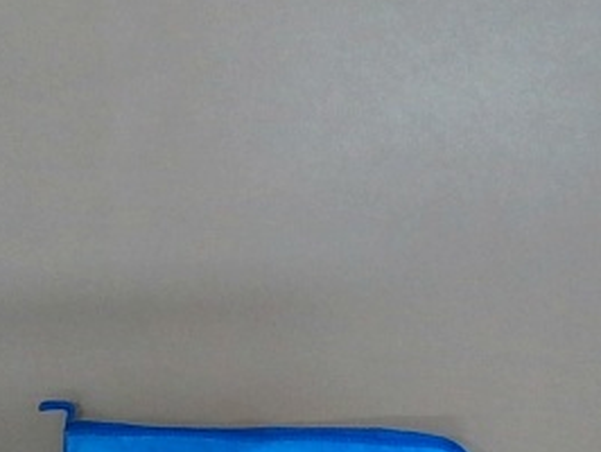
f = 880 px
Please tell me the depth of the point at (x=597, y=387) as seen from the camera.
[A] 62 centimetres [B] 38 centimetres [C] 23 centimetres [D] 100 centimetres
A

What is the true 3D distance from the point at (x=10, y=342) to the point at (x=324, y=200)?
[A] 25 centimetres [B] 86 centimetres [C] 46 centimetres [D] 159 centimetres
A

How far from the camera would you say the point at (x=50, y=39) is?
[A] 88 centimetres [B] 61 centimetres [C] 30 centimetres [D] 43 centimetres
B

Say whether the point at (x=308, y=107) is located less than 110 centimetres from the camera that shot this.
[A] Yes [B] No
A

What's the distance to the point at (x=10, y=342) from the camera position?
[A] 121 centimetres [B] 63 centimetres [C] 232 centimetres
B

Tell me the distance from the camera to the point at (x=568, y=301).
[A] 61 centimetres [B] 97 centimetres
A

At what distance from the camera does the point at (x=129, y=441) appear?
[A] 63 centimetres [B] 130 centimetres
A

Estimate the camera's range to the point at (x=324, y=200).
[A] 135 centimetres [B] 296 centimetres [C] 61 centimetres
C

